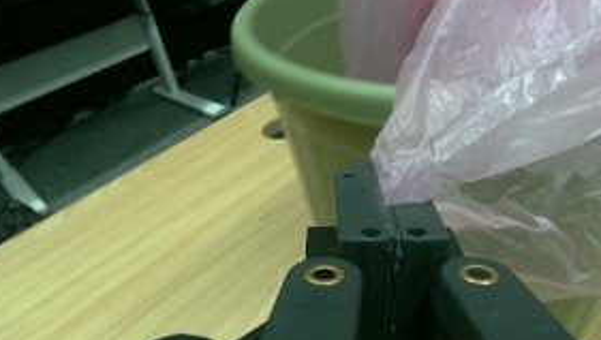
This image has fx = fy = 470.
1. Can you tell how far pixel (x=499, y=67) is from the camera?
10.1 cm
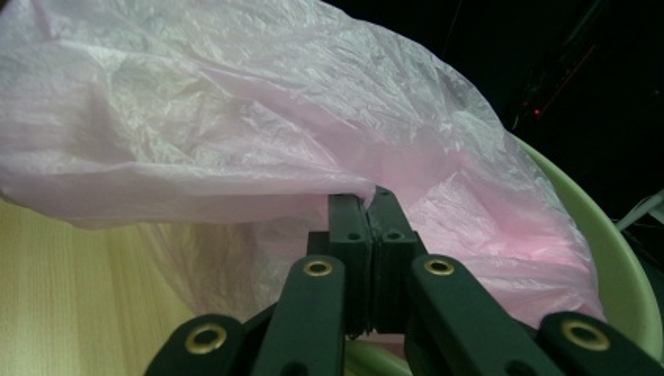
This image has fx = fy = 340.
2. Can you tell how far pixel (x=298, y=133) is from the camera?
13.5 cm
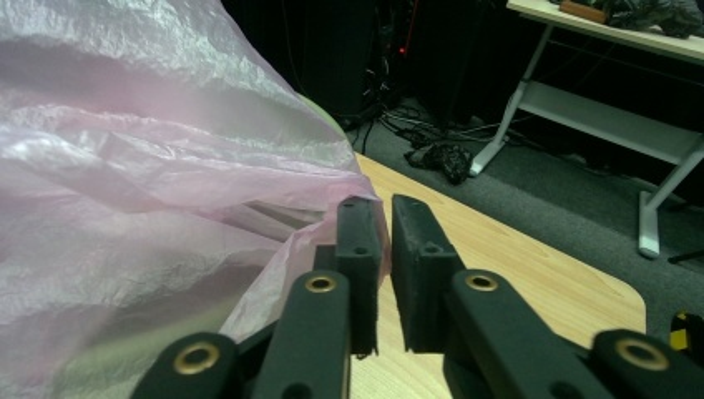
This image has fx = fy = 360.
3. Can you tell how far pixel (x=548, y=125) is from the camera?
196.8 cm
